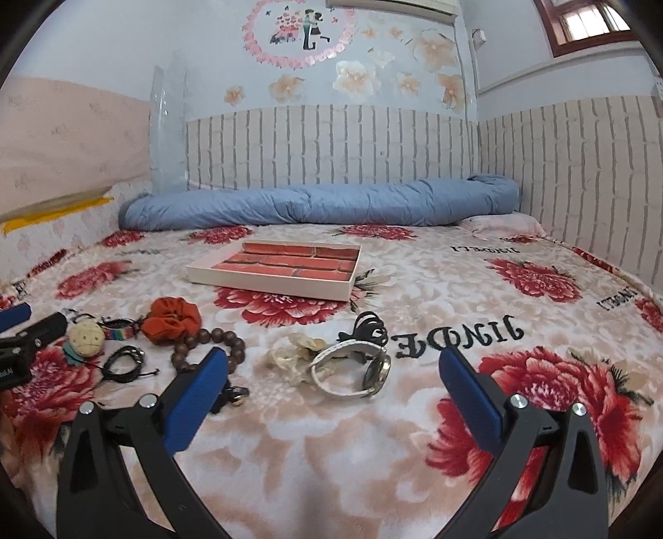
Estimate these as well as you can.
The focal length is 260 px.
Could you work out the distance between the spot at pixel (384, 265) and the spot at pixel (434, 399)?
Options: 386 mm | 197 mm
386 mm
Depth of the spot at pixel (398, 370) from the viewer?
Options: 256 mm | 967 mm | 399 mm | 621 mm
256 mm
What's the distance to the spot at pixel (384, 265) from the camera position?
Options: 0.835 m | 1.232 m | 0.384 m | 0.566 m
0.566 m
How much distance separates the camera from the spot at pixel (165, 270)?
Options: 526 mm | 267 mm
526 mm
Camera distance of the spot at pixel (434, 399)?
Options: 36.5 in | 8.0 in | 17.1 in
8.0 in
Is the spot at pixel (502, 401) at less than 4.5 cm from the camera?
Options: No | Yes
No
